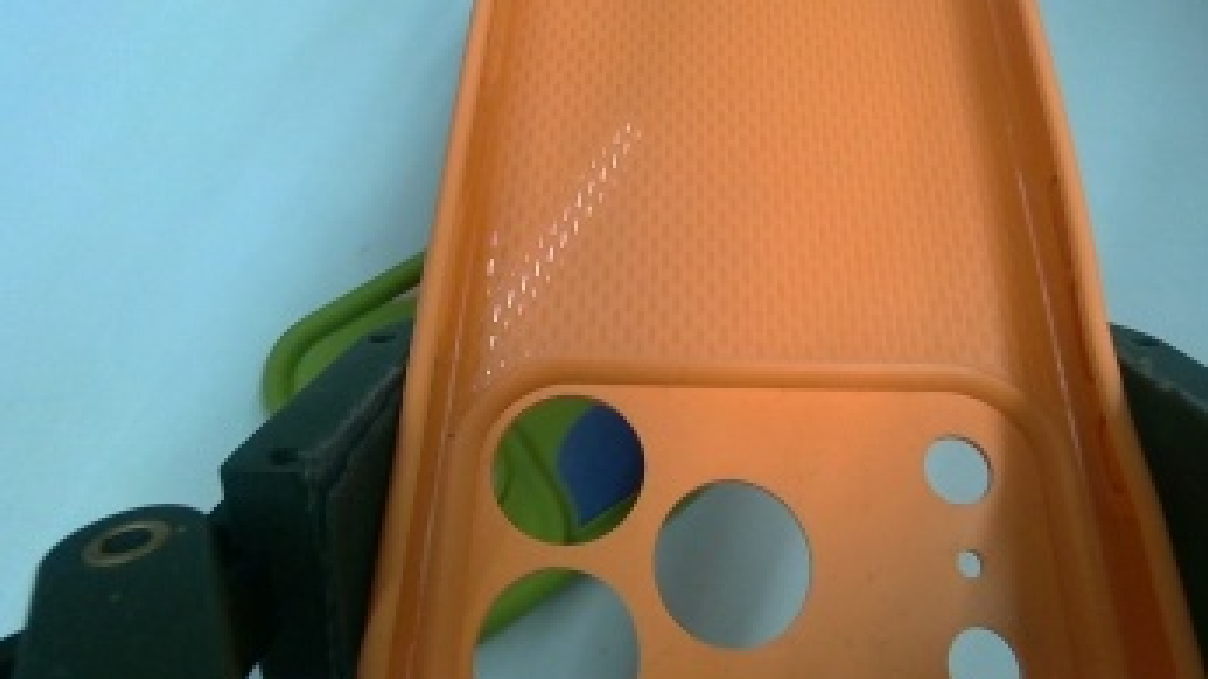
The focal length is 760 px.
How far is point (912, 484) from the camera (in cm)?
7.6
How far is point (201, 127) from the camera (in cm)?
18.8
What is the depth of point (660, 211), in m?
0.088
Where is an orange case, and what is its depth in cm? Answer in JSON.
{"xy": [761, 250], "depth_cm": 8.6}
